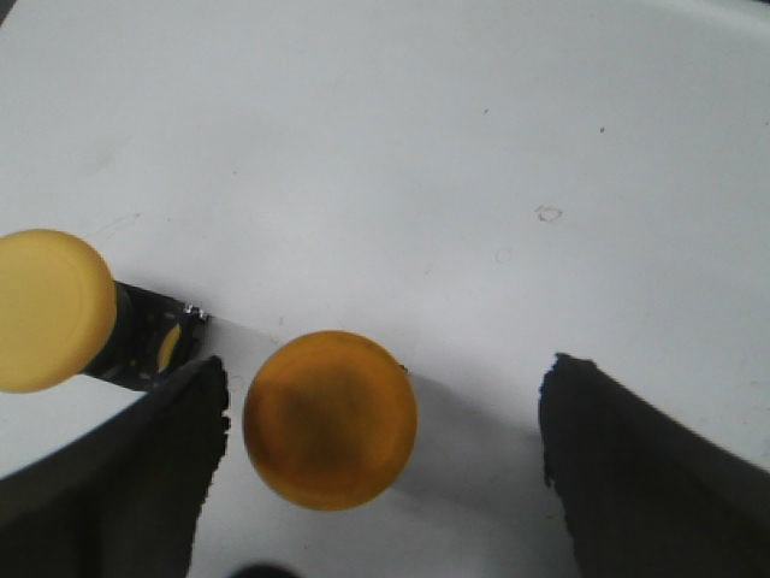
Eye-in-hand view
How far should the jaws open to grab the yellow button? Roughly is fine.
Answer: 39 millimeters
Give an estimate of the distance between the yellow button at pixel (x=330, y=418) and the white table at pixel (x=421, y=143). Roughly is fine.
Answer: 130 millimeters
